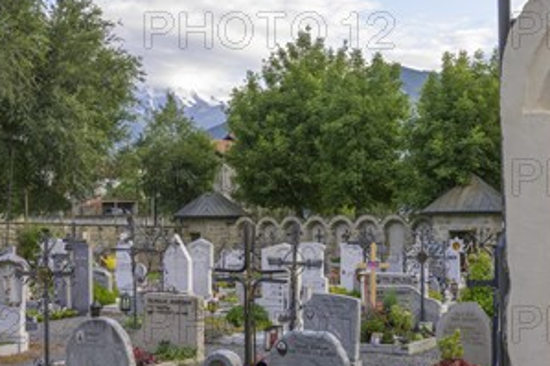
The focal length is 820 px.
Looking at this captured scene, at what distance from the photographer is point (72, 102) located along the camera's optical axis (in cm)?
3426

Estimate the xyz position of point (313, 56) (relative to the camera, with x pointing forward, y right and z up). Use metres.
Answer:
(46.04, 2.18, 7.06)

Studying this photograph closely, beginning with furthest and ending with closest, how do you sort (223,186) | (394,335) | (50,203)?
(223,186) → (50,203) → (394,335)

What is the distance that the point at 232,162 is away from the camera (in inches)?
1669

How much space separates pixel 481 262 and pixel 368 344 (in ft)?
8.84

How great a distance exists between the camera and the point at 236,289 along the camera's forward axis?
74.6 feet

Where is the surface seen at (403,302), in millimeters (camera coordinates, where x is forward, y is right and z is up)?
(17574, 2808, -2608)

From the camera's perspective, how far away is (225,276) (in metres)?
10.5

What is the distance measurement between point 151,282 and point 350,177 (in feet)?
52.9

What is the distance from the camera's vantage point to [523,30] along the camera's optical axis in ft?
12.2

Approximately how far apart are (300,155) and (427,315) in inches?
947

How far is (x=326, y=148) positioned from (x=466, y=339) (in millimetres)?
28374

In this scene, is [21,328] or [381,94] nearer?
[21,328]

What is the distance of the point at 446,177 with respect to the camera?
37.2 meters

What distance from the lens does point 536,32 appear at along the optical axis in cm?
369

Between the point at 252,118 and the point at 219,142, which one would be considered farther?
the point at 219,142

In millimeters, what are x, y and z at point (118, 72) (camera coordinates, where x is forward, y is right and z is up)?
(37695, -7022, 4948)

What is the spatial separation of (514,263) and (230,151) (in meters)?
39.4

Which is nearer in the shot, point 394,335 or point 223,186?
point 394,335

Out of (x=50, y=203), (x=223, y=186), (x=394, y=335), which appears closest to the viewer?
(x=394, y=335)

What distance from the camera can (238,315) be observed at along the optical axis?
1743 cm

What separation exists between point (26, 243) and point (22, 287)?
1502cm

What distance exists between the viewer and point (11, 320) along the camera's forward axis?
15824 mm
